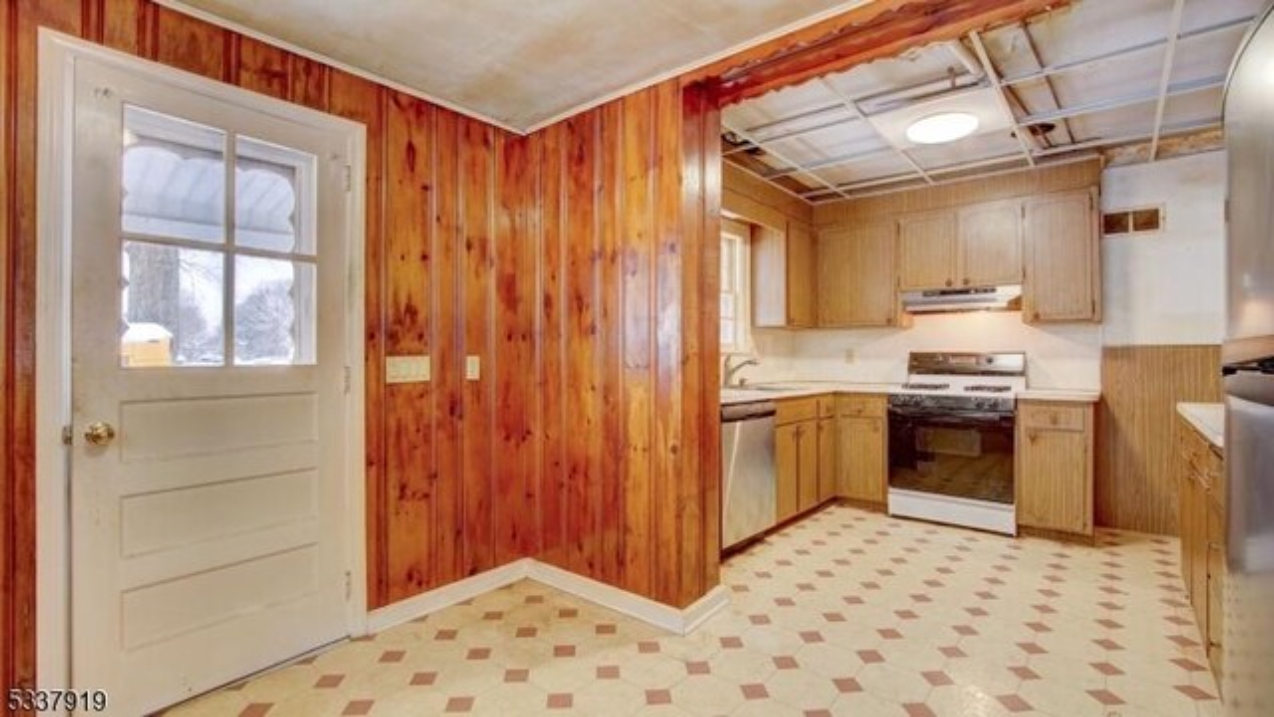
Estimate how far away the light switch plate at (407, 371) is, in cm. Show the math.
Edges: (384, 370), (430, 369)
Real size ≈ 21.3 cm
Size in the image = sqrt((430 - 384)^2 + (370 - 369)^2) = 46 px
Focal length ≈ 590 px
Depth = focal length * real size / size in the image = 590 * 21.3 / 46 = 273.2 cm
